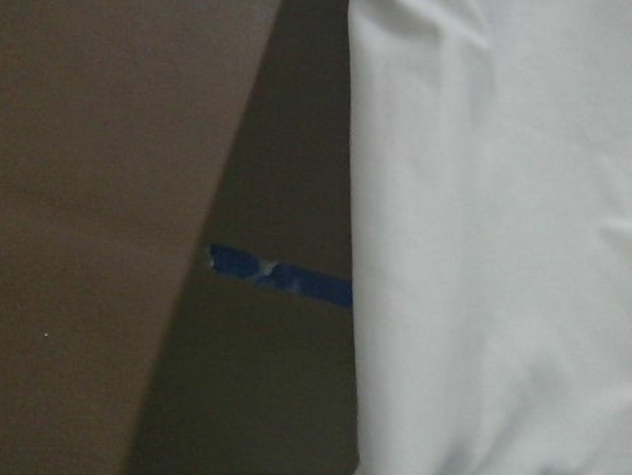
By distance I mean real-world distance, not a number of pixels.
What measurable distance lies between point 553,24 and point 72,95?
0.172 meters

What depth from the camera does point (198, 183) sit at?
224 millimetres

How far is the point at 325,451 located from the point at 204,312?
0.076 m

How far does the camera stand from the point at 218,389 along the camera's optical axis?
0.239 metres

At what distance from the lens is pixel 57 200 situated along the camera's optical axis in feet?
0.717

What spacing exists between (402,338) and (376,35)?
91 millimetres

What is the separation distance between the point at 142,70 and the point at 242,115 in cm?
3.7

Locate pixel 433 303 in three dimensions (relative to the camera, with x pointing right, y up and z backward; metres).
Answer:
(0.032, -0.018, -0.166)

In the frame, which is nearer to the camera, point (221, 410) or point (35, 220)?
point (35, 220)

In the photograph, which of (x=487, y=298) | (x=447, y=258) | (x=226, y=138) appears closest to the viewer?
(x=447, y=258)

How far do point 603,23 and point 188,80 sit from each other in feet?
0.508

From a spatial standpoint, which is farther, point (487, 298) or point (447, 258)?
point (487, 298)

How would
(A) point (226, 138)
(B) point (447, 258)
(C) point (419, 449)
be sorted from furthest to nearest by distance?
1. (A) point (226, 138)
2. (B) point (447, 258)
3. (C) point (419, 449)

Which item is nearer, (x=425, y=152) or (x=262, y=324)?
(x=425, y=152)

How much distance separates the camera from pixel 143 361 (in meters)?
0.233

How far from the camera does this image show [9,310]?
0.223m

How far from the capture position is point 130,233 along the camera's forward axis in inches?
8.82

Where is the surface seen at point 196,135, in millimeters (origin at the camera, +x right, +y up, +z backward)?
(-43, 36, -221)

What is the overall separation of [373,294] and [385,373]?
0.021 m

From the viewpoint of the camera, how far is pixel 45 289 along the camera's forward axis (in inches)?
8.78

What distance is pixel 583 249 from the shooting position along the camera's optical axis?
22.6 cm

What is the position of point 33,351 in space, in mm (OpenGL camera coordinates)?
(-101, -40, -226)

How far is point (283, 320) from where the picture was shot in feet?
0.780
